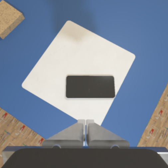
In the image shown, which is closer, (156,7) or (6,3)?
(6,3)

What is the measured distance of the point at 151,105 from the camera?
0.410 m

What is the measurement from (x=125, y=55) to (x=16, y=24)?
15.48 inches

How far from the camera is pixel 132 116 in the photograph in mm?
400

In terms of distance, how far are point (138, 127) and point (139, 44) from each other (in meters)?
0.284

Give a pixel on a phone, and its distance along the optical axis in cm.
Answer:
[90,87], 40.7 cm

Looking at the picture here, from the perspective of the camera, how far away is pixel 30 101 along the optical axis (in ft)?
1.309

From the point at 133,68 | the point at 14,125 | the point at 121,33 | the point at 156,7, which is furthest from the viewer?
the point at 14,125

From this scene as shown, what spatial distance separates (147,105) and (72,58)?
28.8cm

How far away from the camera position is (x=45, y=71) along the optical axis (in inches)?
16.60

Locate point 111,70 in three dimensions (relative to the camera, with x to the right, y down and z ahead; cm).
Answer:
(9.2, -4.5, 43.0)

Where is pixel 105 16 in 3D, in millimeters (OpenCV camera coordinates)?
(81, -253, 478)

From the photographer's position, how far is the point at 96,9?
0.483 metres

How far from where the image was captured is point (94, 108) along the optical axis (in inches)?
15.79

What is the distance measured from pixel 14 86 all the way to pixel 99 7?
1.355 feet

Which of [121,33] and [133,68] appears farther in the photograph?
[121,33]

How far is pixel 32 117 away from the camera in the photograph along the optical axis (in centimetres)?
38.9

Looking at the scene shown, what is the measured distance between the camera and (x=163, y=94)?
1.146 m

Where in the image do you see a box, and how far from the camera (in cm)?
(5,19), 43.1 cm
